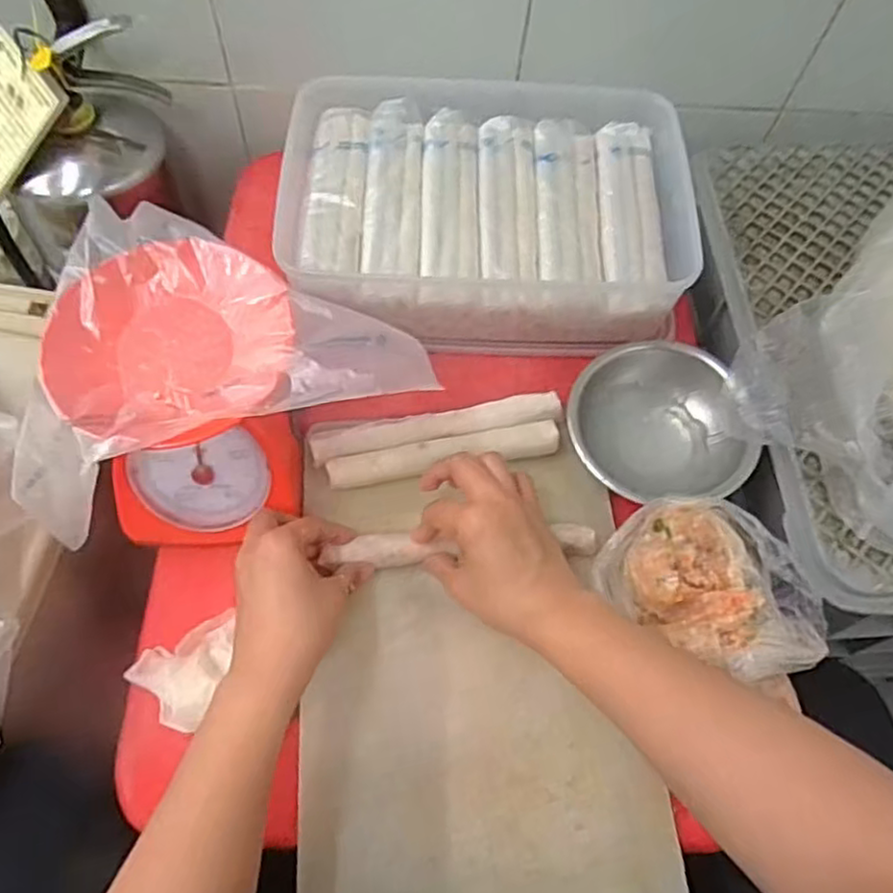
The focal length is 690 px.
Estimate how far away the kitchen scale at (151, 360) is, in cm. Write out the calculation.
Opposite edges: (41, 346), (294, 346)
Real span: about 19.8 cm
Span in the image = 294 - 41 = 253 px
Distance = focal length * real span / span in the image = 690 * 19.8 / 253 = 54.0 cm
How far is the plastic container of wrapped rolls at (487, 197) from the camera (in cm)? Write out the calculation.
Opposite edges: (275, 210), (699, 224)
Real span: about 41.7 cm
Span in the image = sqrt((699 - 275)^2 + (224 - 210)^2) = 424 px
Distance = focal length * real span / span in the image = 690 * 41.7 / 424 = 67.9 cm
